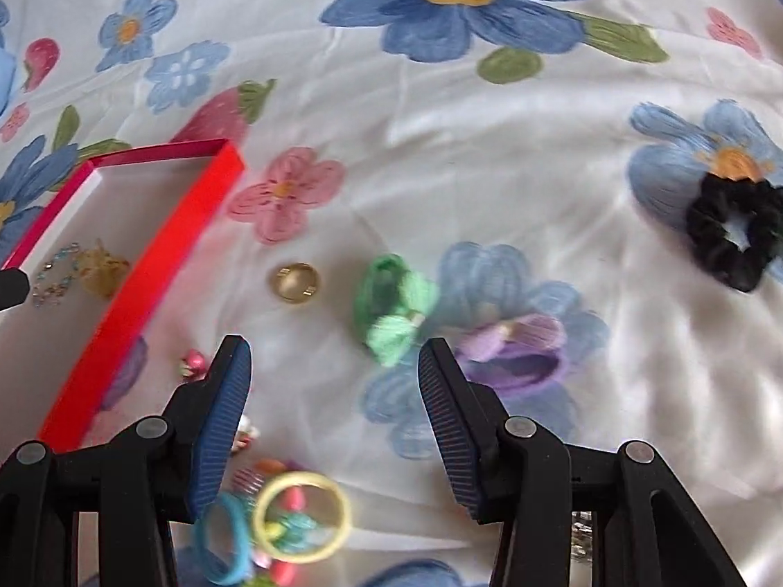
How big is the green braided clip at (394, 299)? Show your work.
Actual size ≈ 3.9 cm
Opposite edges: (367, 346), (411, 270)
Size in pixels = √((411 - 367)² + (346 - 270)²) = 88 px
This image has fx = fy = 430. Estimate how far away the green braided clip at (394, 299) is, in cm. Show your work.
Depth = focal length × actual size / size in pixels = 430 × 3.9 / 88 = 19.1 cm
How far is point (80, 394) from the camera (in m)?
0.191
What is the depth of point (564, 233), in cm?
19.2
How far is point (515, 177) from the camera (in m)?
0.220
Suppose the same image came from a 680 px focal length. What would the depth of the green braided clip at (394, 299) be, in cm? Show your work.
Depth = focal length × actual size / size in pixels = 680 × 3.9 / 88 = 30.1 cm
